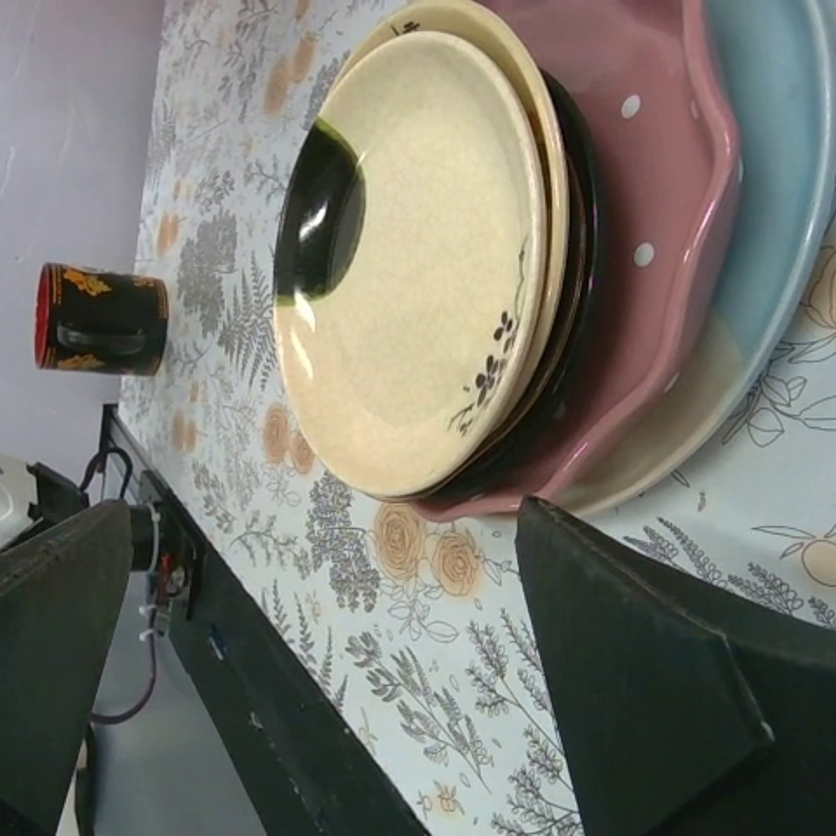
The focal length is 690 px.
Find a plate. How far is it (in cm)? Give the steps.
Pixel: (417, 199)
Edges: (402, 494), (417, 34)
Span in the image = sqrt((417 - 402)^2 + (494 - 34)^2) = 460 px
Physical span ≈ 14.4 cm
Depth = focal length * physical span / span in the image = 690 * 14.4 / 460 = 21.6 cm
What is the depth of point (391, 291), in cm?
24.9
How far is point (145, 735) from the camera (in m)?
0.685
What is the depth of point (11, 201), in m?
0.771
